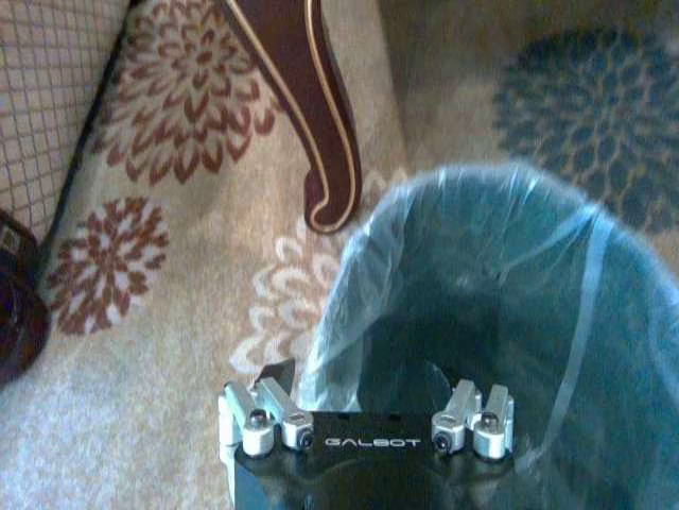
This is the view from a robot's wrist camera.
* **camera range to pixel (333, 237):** 56.3 centimeters
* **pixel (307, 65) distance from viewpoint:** 40.4 centimeters
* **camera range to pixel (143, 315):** 60.7 centimeters
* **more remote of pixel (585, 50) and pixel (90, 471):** pixel (585, 50)
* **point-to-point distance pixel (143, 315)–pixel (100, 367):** 8.8 centimeters
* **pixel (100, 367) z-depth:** 56.8 centimeters
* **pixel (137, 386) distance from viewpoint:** 55.2 centimeters
